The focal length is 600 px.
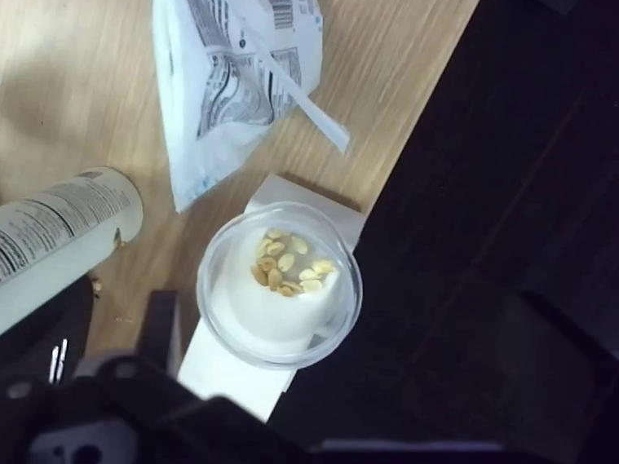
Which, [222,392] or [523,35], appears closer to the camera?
[222,392]

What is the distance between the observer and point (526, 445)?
4.426ft

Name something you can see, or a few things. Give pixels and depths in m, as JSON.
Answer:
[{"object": "white box", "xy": [234, 380], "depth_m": 0.445}, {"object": "bowl", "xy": [266, 328], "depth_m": 0.391}]

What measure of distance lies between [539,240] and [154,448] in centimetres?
119.8

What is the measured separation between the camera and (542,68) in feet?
3.607

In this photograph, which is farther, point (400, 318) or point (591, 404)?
point (400, 318)

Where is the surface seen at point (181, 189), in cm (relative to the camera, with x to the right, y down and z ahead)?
(-6.3, -2.1, 29.0)

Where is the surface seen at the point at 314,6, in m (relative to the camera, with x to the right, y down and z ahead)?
(0.002, -0.139, 0.373)

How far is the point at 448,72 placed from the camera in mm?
1127

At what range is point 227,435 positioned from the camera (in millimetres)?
88

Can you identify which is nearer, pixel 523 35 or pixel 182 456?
pixel 182 456

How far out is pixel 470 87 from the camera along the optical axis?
112.7 centimetres

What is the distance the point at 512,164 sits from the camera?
1162 mm

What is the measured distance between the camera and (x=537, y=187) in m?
1.170

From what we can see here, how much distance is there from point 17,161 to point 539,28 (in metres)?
0.914

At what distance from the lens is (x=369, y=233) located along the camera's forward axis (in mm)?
1246

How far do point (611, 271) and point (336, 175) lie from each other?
941mm

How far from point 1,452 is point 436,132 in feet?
3.719
